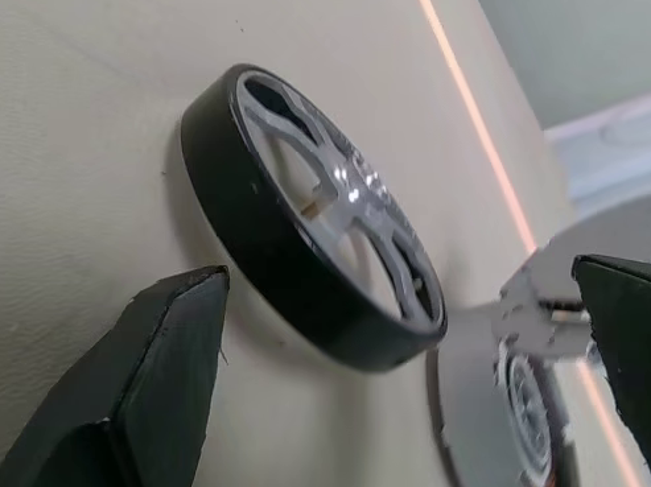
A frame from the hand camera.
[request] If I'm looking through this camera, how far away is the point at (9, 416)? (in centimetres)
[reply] ~8.2 centimetres
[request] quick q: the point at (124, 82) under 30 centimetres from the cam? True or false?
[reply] true
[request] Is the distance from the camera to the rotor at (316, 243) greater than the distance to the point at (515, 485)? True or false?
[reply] false
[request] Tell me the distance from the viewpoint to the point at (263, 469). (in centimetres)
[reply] ~11.3 centimetres
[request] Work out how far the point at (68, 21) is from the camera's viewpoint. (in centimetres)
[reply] ~11.7 centimetres
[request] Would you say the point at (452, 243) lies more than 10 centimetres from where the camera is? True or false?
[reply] true
